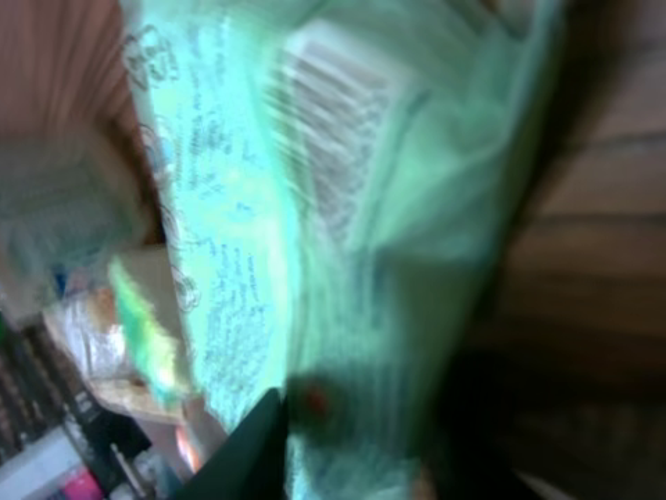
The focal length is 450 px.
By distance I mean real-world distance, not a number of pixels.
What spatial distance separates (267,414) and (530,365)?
0.046 meters

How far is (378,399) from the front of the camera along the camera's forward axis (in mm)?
80

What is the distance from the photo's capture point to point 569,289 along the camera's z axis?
6.1 centimetres

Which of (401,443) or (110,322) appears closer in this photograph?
(401,443)

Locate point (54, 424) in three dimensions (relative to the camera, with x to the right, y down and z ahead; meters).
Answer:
(-0.326, 0.206, 0.559)

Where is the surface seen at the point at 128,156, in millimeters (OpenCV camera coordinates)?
(-79, -36, 182)

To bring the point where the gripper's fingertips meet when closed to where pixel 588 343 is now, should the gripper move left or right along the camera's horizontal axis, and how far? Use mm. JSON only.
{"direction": "right", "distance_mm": 29}

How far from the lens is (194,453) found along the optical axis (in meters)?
0.220

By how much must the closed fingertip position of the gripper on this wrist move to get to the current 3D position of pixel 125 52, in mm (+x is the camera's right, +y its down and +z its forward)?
(-73, -97, 53)

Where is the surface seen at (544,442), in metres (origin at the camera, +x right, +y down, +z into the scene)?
(0.038, 0.034, 0.077)

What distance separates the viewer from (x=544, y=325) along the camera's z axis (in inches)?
2.64

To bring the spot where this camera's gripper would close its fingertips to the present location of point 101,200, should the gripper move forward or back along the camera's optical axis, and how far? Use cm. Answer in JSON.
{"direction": "forward", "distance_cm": 7.7}

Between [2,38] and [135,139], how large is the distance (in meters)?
0.176

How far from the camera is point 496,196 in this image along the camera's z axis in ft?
0.203

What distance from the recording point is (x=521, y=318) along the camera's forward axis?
0.070 m

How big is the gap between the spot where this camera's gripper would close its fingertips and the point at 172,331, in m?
0.080

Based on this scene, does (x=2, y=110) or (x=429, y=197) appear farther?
(x=2, y=110)

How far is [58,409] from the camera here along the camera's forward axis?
1.837 feet

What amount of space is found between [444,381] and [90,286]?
0.506 feet

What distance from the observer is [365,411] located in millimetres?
82

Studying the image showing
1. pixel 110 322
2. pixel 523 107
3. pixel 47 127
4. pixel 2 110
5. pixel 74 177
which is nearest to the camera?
pixel 523 107

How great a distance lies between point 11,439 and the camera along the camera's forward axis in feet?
1.744

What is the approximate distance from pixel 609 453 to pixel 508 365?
0.065 feet

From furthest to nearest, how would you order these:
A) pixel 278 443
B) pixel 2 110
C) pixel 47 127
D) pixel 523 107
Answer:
pixel 2 110, pixel 47 127, pixel 278 443, pixel 523 107

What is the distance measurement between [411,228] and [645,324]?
0.110ft

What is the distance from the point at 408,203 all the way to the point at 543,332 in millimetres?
30

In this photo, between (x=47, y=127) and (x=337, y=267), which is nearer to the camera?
(x=337, y=267)
